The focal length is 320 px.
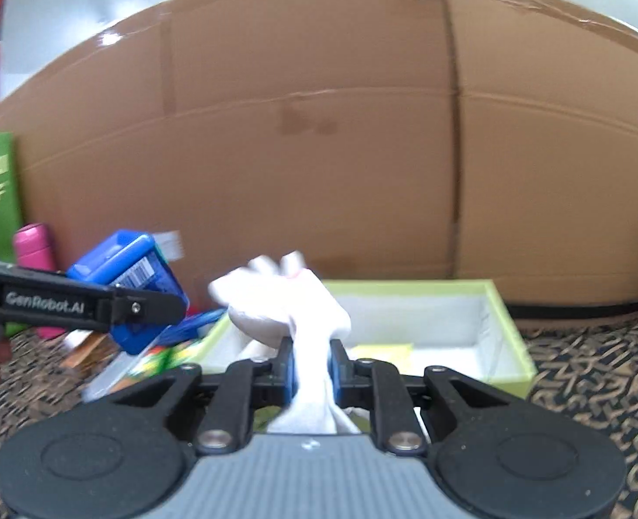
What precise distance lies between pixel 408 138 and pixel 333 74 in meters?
0.10

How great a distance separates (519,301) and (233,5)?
0.51 m

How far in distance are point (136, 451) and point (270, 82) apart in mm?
350

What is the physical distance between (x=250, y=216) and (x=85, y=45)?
38.0 cm

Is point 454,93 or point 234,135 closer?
point 454,93

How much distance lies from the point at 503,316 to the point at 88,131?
553 millimetres

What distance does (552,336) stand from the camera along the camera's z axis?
0.34m

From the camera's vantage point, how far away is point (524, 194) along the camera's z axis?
315 mm

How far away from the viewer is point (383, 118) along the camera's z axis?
31.4 cm

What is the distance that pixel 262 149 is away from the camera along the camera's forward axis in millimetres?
339

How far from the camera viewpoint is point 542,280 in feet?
1.15

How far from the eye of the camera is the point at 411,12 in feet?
0.85

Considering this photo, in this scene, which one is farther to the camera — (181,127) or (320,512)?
(181,127)

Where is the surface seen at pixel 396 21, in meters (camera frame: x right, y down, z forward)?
(0.084, -0.255, 0.267)

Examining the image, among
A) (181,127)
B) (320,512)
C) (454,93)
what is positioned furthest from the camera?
(181,127)

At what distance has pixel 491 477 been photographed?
40 mm

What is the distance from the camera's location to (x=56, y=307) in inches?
3.71

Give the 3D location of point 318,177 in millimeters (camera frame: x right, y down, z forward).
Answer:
(-1, -90, 346)

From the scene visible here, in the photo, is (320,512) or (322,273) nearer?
(320,512)

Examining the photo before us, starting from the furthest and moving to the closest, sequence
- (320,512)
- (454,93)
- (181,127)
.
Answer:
(181,127)
(454,93)
(320,512)

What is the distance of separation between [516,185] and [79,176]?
1.941 feet

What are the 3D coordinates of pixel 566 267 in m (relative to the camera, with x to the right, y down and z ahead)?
(0.334, 0.009, 0.339)

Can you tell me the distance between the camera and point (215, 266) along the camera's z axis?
15.67 inches
